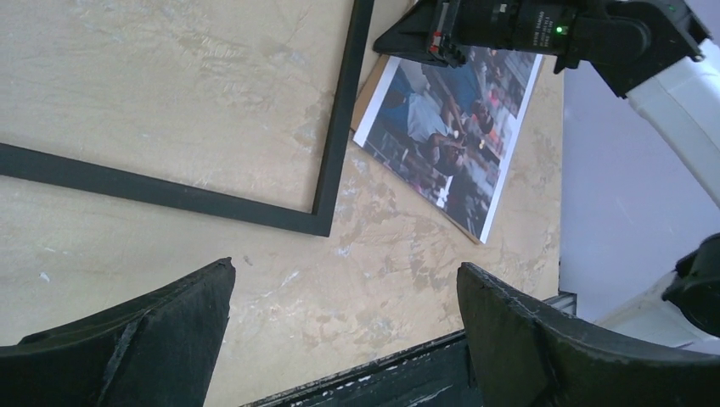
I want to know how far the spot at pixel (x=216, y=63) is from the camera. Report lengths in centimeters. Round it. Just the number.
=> 33
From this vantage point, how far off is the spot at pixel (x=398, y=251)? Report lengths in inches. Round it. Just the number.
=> 19
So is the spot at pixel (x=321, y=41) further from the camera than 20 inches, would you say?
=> No.
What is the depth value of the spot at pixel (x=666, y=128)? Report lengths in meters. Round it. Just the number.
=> 0.31
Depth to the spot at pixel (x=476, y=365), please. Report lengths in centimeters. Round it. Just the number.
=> 12
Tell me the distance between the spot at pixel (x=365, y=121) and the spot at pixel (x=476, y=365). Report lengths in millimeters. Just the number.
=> 346
